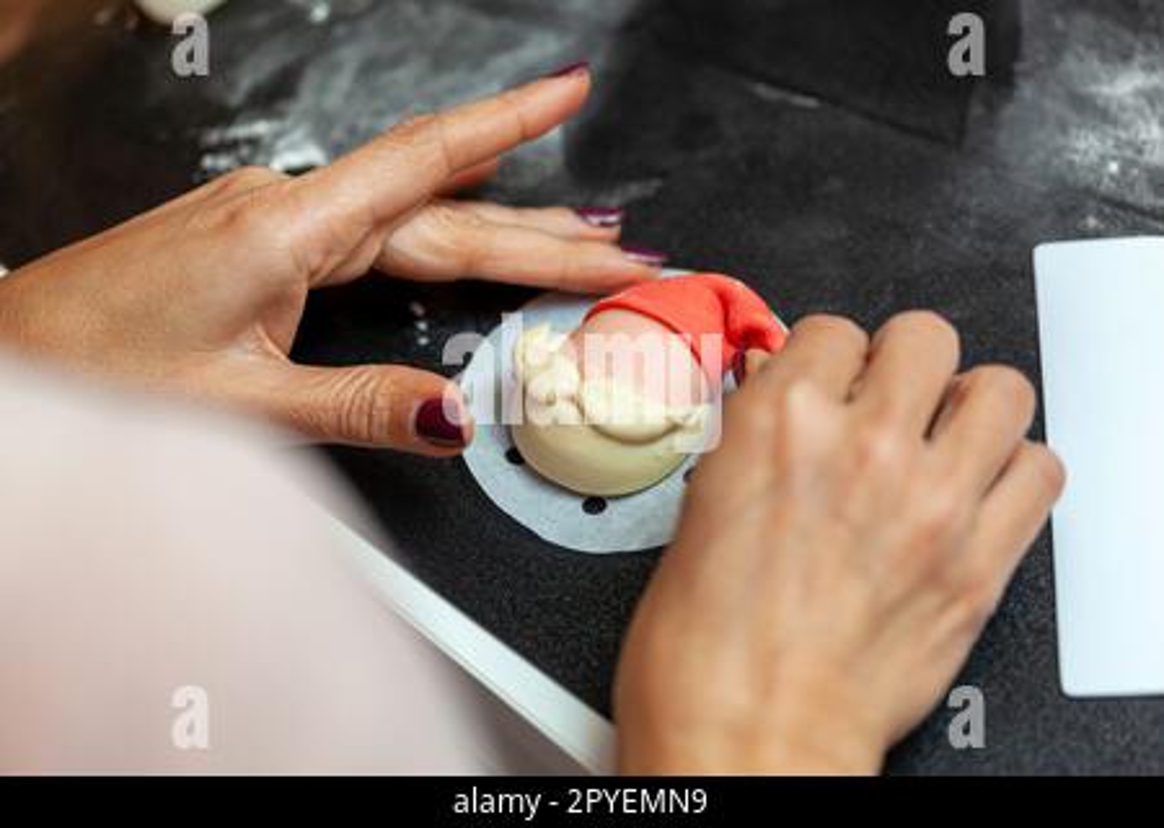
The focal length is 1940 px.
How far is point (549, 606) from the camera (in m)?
0.514
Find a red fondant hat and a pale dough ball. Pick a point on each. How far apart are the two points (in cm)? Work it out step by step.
Red fondant hat: at (704, 316), depth ~ 50.4 cm
Pale dough ball: at (609, 404), depth ~ 48.8 cm
Offset across the image ~ 3.4 cm
Depth offset = 50.4 - 48.8 = 1.6 cm
Total distance = sqrt(offset across the image**2 + depth offset**2) = sqrt(3.4**2 + 1.6**2) = 3.8 cm
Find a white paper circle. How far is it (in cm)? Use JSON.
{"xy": [528, 485], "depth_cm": 52.9}
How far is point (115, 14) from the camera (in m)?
0.651
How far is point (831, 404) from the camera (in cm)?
42.7
